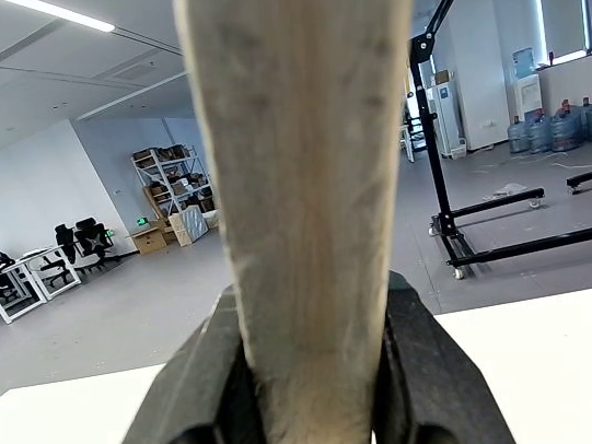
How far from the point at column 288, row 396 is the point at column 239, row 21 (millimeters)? 60 mm
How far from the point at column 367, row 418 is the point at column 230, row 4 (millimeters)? 71 mm
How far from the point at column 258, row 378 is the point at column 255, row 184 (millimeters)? 35 mm
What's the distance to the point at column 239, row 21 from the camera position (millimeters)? 44 mm
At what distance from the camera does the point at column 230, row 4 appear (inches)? 1.7 in
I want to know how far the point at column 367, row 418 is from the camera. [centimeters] 6.2 cm
